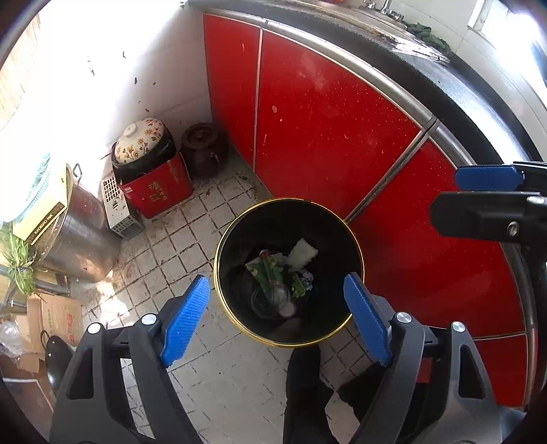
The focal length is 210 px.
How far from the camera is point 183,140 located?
0.779m

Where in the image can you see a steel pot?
[79, 232]

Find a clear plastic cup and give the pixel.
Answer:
[272,297]

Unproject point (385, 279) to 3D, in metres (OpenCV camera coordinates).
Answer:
(0.266, 0.140, 0.442)

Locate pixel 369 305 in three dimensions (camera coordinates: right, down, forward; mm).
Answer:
(41, 37, 80)

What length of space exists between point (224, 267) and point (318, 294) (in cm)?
28.1

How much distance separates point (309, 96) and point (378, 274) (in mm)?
426

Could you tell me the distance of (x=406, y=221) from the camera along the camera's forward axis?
1.020 feet

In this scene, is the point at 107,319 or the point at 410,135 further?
the point at 107,319

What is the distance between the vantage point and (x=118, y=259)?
2.446 ft

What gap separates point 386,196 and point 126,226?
90.0 cm

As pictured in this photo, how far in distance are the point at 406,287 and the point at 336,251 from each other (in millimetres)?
191

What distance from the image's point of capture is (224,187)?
94.4 cm

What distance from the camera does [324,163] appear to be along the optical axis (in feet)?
1.420

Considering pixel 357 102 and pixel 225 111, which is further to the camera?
pixel 225 111

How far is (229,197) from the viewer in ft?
3.037

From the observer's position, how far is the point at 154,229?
0.825 m

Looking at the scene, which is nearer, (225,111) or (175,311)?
(175,311)

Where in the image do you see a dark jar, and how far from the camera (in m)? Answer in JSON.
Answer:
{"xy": [203, 150], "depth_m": 0.786}

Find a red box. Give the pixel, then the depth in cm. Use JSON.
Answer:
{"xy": [157, 191], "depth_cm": 73.1}

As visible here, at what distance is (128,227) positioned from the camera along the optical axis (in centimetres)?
72.7

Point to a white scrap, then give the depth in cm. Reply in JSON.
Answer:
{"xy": [303, 253], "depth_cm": 47.0}
